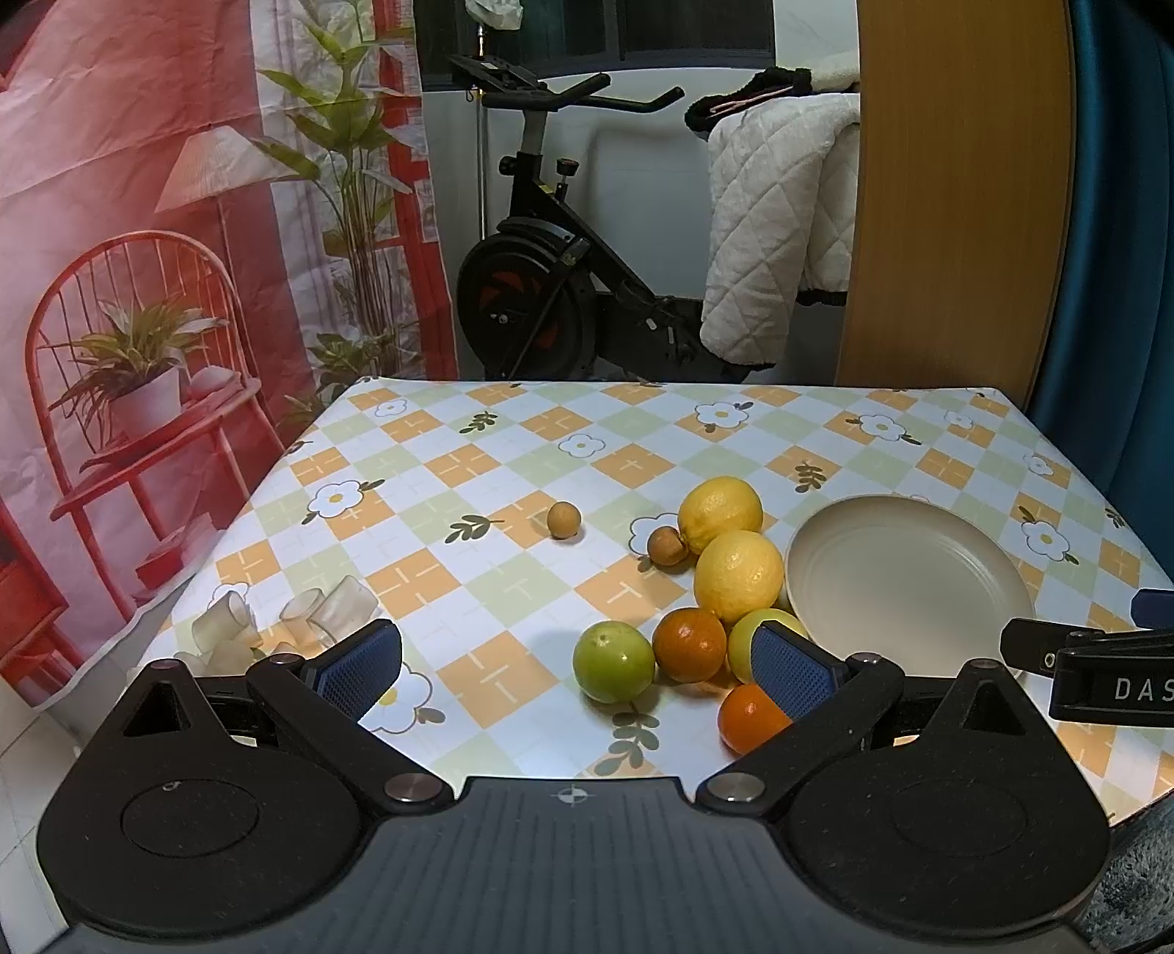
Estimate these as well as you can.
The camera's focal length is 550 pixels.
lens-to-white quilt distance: 71.8 centimeters.
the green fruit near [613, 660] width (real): 4.5 centimeters.
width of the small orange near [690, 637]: 4.2 centimeters.
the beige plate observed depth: 34.9 centimeters.
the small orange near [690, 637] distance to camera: 29.3 centimeters.
